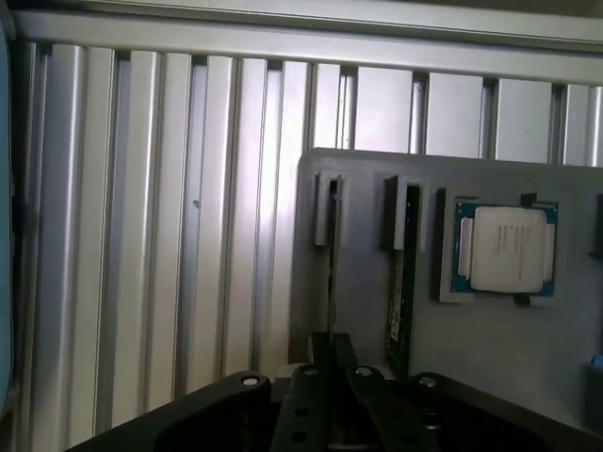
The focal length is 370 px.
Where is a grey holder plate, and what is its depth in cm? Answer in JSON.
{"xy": [367, 301], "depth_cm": 19.3}
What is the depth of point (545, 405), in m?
0.198
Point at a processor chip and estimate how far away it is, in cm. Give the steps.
Pixel: (506, 249)
Edges: (455, 246), (553, 250)
Apparent span = √((553 − 455)² + (250 − 246)²) = 98 px
True span ≈ 5.1 cm
Depth = focal length × true span ÷ apparent span = 370 × 5.1 ÷ 98 = 19.3 cm
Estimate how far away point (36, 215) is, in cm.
19.3
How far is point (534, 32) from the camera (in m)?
0.204
